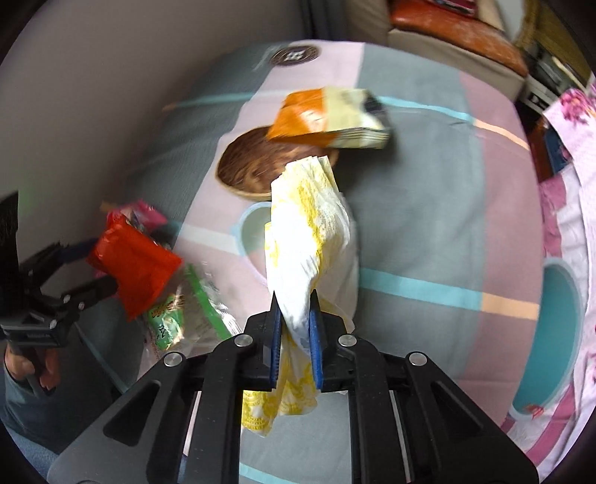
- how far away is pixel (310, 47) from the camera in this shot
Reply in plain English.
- Measured from the camera, pixel (310, 47) is 11.2 in away.
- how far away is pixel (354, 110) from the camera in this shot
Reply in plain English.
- Measured from the camera, pixel (354, 110) is 6.0 in away.
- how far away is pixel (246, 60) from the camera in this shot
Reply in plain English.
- Measured from the camera, pixel (246, 60) is 12.2 in away.
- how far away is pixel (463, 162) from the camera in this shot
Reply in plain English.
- Measured from the camera, pixel (463, 162) is 6.8 in away.
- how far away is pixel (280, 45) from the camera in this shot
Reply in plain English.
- Measured from the camera, pixel (280, 45) is 12.1 in away.
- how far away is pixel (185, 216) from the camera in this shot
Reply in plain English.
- Measured from the camera, pixel (185, 216) is 8.7 in away.
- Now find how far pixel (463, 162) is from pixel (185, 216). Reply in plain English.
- The real-world distance between pixel (185, 216) and pixel (463, 162) is approximately 11.5 in.
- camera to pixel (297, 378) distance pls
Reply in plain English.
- The image puts pixel (297, 378) at a depth of 3.7 in.
